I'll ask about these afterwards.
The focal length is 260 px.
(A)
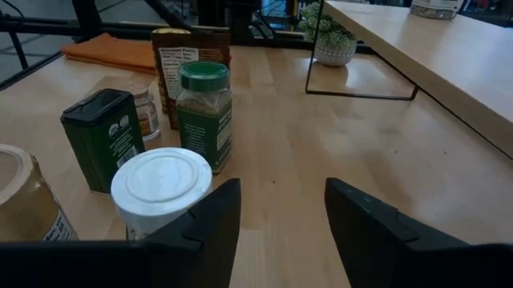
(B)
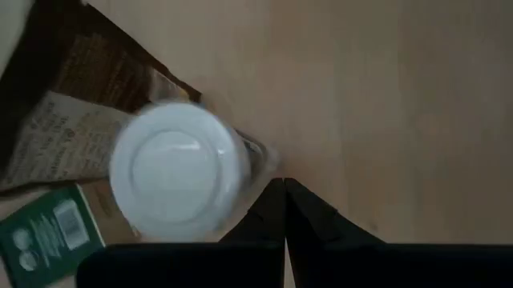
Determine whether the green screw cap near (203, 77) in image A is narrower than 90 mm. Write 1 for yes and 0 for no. 1
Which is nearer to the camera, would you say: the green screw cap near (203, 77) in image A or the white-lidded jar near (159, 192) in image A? the white-lidded jar
